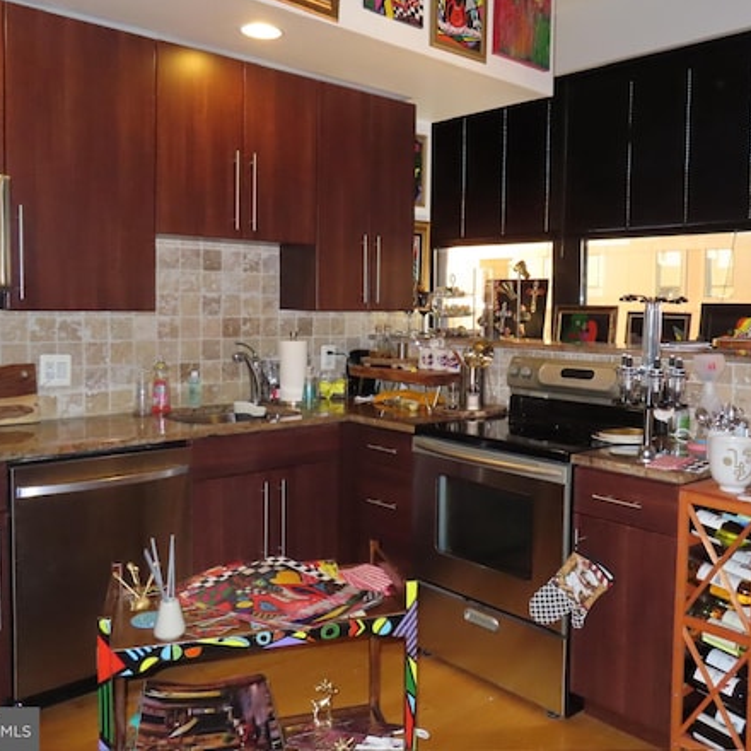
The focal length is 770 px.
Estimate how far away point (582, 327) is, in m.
4.293
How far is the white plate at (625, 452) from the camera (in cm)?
252.1
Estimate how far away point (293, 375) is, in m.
3.602
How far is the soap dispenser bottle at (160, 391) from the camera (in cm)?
327.9
